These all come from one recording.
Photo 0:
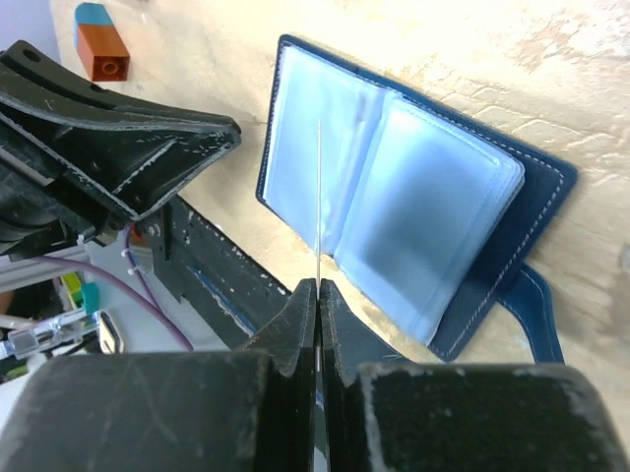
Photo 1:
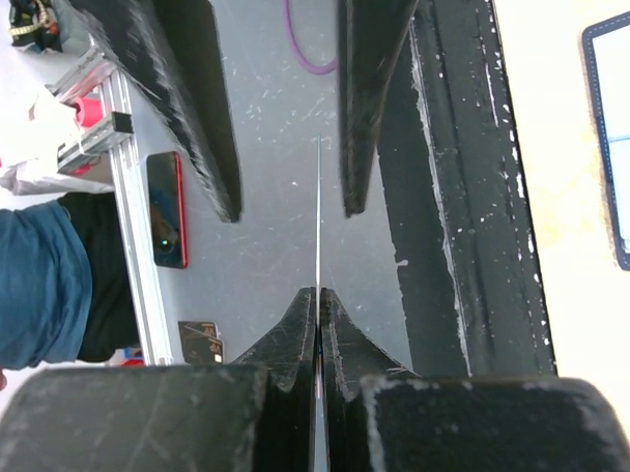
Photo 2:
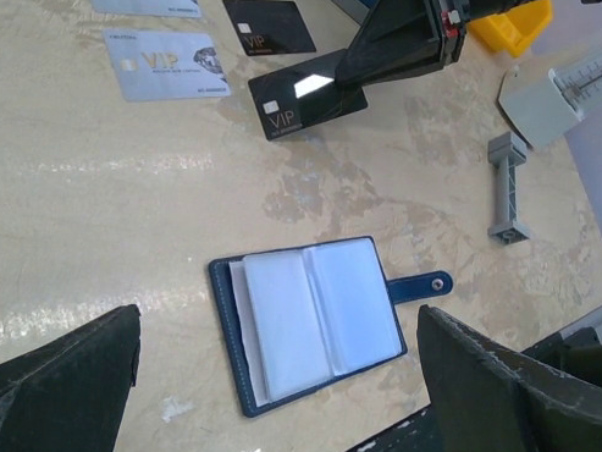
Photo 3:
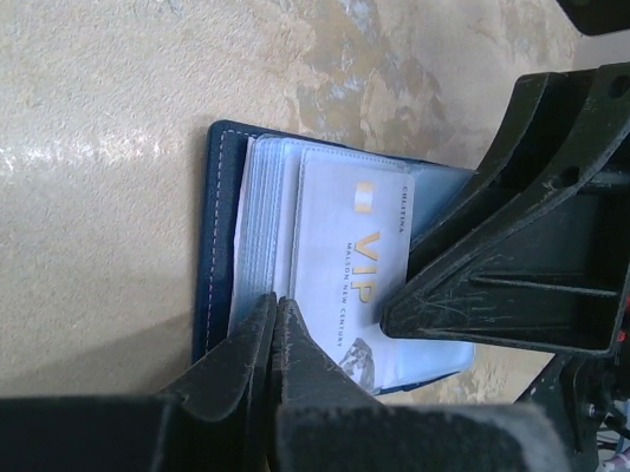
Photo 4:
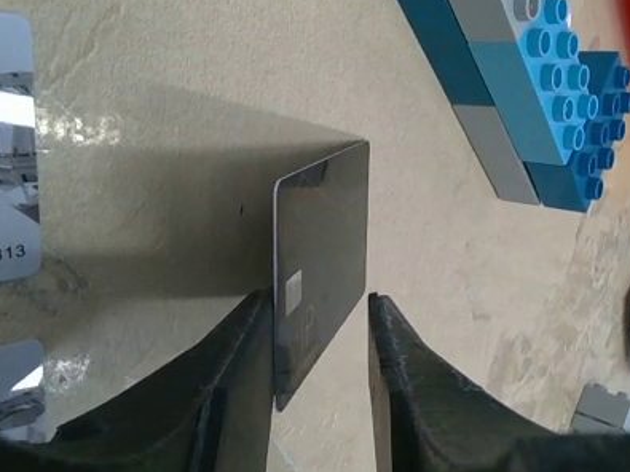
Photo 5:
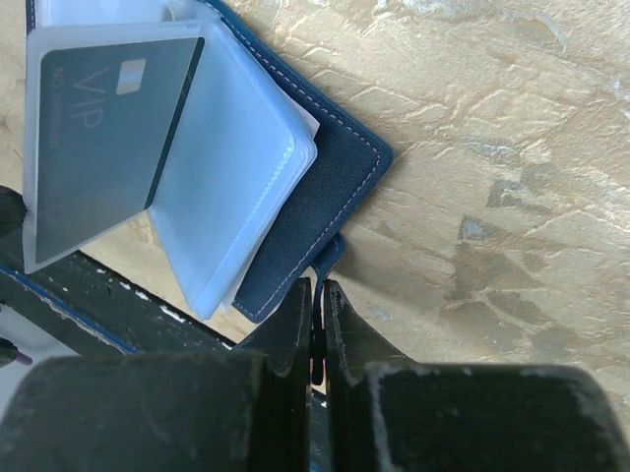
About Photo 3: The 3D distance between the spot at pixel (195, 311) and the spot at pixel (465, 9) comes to 22.0 cm.
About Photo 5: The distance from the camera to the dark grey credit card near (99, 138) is 11.9 cm.
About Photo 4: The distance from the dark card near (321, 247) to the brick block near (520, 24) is 9.5 cm.
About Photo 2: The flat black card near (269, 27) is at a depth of 41.9 cm.
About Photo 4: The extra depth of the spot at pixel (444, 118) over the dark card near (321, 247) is 6.6 cm.
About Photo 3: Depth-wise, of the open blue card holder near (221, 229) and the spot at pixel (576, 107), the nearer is the open blue card holder near (221, 229).
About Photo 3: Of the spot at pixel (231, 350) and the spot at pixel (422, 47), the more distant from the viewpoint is the spot at pixel (422, 47).
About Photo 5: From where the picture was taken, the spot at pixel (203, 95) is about 13.3 cm away.
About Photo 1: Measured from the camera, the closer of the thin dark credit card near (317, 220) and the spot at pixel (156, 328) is the thin dark credit card near (317, 220).
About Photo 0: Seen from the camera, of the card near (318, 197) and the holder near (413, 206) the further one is the card.
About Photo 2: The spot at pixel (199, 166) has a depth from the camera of 33.4 cm.
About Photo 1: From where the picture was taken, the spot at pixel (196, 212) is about 53.1 cm away.
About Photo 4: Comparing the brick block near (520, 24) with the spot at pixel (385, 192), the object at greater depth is the spot at pixel (385, 192).
